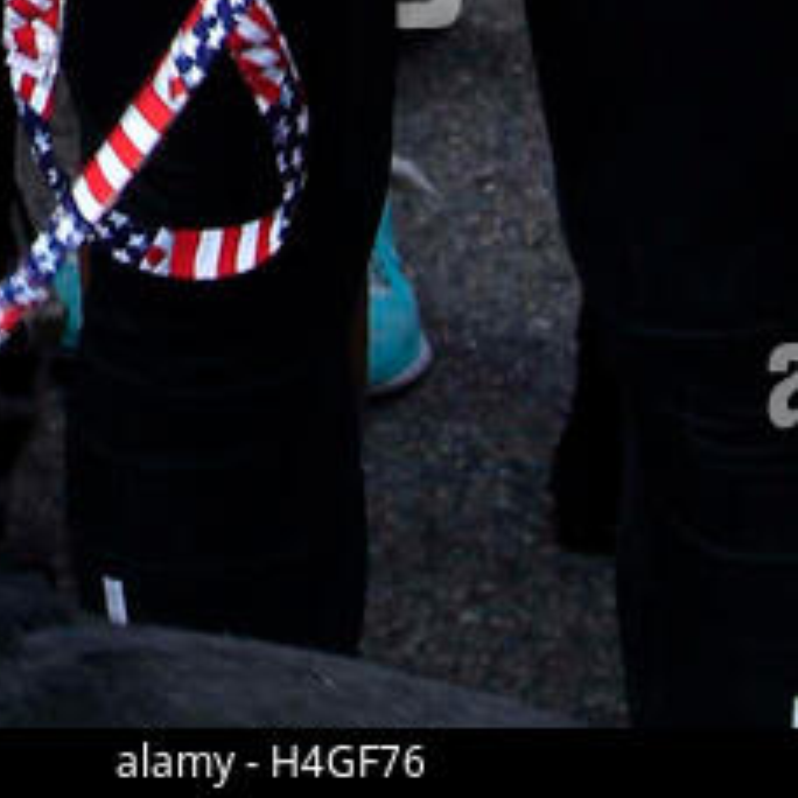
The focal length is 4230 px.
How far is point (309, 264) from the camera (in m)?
2.03
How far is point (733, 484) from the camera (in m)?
1.96
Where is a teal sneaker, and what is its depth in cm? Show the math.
Position in the image: (393, 320)
Opposite edges: (386, 204), (397, 390)
Span in pixels = sqrt((397 - 386)^2 + (390 - 204)^2) = 186 px
Real span ≈ 12.0 cm
Depth = focal length * real span / span in pixels = 4230 * 12.0 / 186 = 272.9 cm
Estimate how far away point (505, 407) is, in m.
2.72
